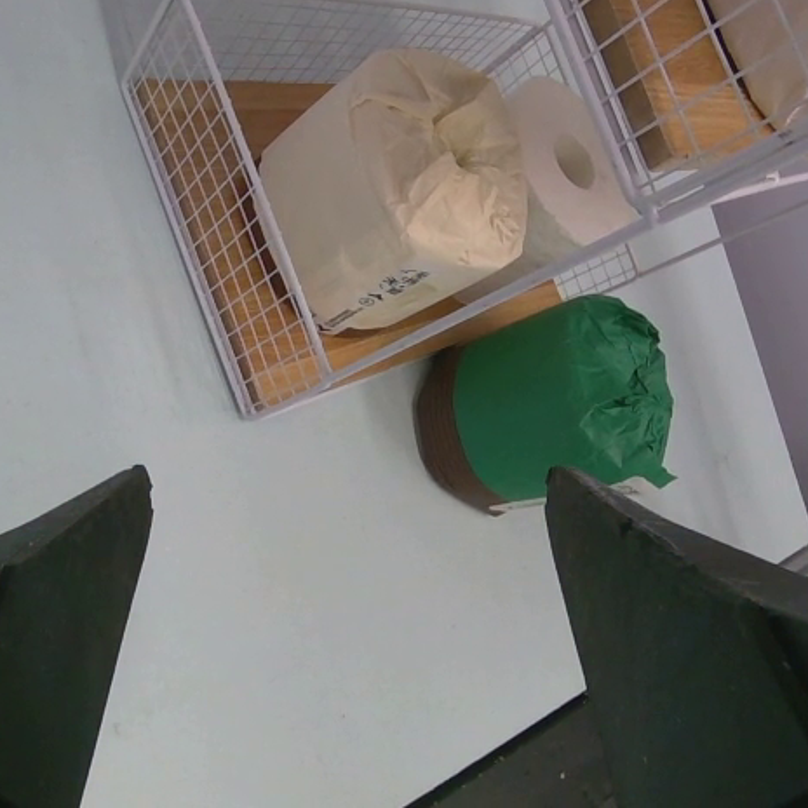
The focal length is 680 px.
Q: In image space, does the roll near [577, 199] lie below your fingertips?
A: no
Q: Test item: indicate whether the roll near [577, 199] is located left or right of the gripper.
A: right
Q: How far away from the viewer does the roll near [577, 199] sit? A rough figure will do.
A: 16 inches
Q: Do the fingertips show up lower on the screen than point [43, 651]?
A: no
